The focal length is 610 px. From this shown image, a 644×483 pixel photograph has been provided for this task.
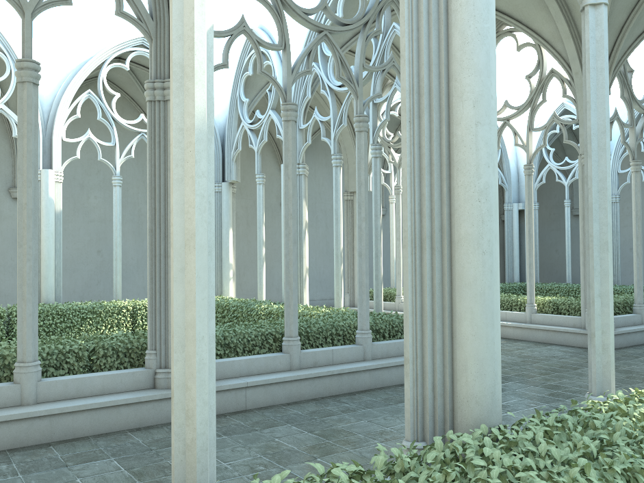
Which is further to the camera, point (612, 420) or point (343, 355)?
point (343, 355)

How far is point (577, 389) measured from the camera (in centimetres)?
852

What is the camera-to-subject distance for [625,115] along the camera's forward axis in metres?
21.9

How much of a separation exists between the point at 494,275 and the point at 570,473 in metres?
1.18

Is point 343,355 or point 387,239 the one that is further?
point 387,239

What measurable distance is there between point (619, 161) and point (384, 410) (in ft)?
56.9

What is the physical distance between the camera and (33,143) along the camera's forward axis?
262 inches

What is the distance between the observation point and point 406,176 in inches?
140

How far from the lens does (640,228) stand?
13625mm

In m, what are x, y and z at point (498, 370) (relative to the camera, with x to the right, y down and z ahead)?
(1.01, 0.74, 3.47)

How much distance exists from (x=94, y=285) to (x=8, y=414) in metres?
13.7

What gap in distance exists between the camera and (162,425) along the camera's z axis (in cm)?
691

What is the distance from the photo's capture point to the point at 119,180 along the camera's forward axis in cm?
1547

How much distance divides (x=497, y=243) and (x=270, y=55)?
12.1 metres

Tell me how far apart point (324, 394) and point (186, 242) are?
5935mm

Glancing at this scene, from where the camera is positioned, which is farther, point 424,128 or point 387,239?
point 387,239

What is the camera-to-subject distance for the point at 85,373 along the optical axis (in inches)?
276

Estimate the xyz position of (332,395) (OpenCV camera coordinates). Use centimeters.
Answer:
(15, 212, 833)

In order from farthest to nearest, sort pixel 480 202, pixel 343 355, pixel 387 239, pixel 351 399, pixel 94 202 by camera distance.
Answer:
pixel 387 239 > pixel 94 202 > pixel 343 355 > pixel 351 399 > pixel 480 202

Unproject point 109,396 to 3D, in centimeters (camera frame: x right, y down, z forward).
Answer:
(-238, 174, 685)

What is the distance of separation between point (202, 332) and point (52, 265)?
42.5ft

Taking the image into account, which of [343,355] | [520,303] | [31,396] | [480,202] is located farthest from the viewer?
[520,303]

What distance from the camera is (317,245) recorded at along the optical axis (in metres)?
24.0
